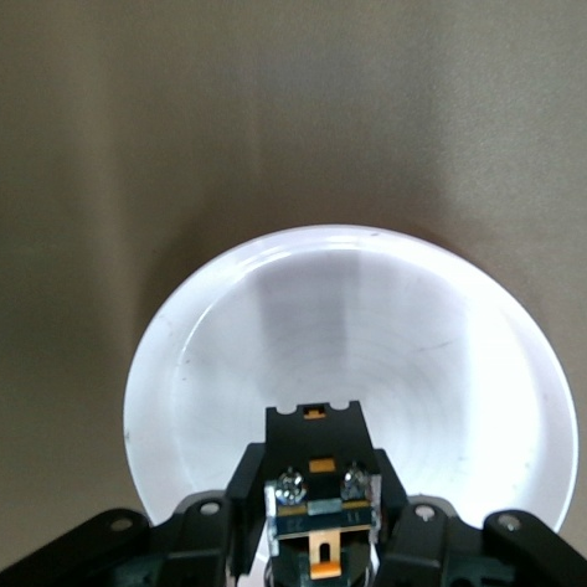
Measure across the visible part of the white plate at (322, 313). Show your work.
True size ~ 17.4 cm
Edges: (130, 372), (564, 379)
Apparent size = sqrt((564 - 130)**2 + (379 - 372)**2) = 434 px
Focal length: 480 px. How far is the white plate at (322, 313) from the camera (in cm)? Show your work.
Distance from the camera = focal length * true size / apparent size = 480 * 17.4 / 434 = 19.2 cm
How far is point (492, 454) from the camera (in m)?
0.207
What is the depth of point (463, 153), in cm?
18.3
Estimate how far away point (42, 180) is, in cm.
20.3
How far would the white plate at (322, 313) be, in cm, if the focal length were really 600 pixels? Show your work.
Distance from the camera = focal length * true size / apparent size = 600 * 17.4 / 434 = 24.1 cm
